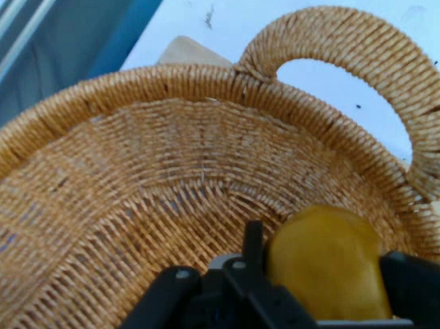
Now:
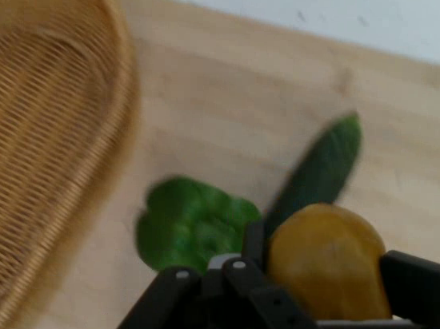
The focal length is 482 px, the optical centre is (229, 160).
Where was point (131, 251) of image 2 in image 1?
out of view
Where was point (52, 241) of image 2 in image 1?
out of view
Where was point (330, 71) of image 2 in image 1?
out of view
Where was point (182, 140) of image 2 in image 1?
out of view
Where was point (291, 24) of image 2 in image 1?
out of view
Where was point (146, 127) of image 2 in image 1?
out of view
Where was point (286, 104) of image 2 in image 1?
out of view
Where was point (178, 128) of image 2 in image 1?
out of view
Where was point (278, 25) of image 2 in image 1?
out of view
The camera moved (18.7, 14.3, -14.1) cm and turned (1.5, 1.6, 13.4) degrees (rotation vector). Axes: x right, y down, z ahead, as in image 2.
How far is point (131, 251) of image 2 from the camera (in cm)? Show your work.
In image 1: out of view, so can't triangulate
Depth ≈ 38.5 cm
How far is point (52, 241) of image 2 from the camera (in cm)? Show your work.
In image 1: out of view, so can't triangulate
Depth ≈ 32.8 cm
